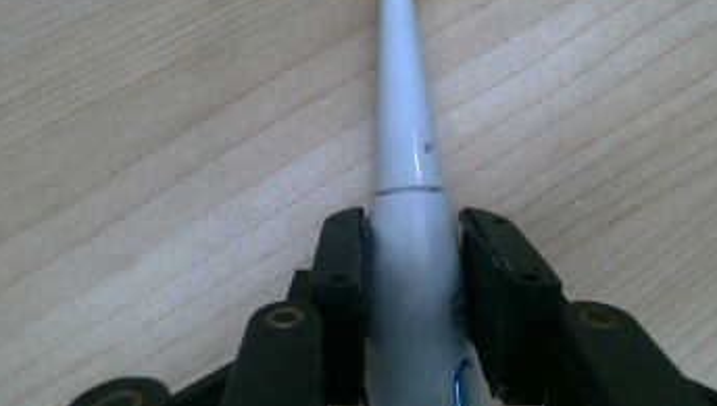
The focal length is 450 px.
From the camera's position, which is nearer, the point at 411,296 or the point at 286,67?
the point at 411,296

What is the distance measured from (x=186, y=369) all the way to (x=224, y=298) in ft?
0.064

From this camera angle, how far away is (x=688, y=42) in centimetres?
11.7

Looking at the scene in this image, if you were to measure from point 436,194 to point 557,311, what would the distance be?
0.032 meters

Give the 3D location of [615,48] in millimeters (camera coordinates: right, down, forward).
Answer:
(67, -40, 117)

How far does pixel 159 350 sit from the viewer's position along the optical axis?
4.36 inches

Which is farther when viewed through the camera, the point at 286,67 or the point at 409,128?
the point at 286,67

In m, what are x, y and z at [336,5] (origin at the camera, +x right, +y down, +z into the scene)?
(-0.006, -0.051, 0.120)

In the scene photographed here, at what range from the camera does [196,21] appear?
120mm

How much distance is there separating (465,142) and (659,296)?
62 millimetres

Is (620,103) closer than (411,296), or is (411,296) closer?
(411,296)

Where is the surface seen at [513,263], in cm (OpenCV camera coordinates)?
(2.5, 1.0, 7.3)

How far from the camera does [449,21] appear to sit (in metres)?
0.119

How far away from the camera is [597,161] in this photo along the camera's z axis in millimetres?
114

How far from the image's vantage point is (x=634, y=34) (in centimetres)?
11.8

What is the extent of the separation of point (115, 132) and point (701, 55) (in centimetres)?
15.3

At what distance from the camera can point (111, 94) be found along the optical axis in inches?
4.66

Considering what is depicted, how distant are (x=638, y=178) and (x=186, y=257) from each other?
0.116 metres

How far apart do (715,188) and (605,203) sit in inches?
1.14

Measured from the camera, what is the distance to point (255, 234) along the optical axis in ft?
0.373

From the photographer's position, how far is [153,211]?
115 mm
